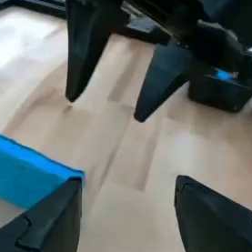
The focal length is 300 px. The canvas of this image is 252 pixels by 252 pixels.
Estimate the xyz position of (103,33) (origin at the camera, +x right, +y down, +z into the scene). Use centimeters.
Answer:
(-1.5, -6.1, 19.6)

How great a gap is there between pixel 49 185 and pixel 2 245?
177mm

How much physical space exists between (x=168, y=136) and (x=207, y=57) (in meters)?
0.162

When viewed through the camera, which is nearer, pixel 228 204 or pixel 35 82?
pixel 228 204

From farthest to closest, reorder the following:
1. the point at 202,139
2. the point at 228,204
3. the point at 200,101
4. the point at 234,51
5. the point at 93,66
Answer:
the point at 200,101, the point at 202,139, the point at 234,51, the point at 93,66, the point at 228,204

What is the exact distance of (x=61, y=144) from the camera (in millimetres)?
342

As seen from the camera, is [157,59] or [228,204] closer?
[228,204]

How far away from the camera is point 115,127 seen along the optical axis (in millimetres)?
391

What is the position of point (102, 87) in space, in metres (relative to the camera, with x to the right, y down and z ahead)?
(-0.038, -0.060, 0.466)

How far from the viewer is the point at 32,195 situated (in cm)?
24.1

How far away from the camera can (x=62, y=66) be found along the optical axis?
19.45 inches

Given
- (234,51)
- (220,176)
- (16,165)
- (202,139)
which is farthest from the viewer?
(202,139)

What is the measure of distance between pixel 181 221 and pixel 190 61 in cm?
17.7

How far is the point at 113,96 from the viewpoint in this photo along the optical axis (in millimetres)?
453

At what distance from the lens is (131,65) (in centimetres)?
55.6

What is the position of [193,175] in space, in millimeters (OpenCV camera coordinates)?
(78, 58, 349)

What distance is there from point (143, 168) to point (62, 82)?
204 mm

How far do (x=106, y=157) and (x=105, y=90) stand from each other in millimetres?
152

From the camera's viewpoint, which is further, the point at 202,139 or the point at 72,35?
the point at 202,139

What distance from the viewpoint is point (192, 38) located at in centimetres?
25.4

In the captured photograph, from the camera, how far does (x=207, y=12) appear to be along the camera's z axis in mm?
178

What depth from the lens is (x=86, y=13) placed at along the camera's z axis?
19.9 cm

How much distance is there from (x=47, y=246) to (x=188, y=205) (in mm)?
49
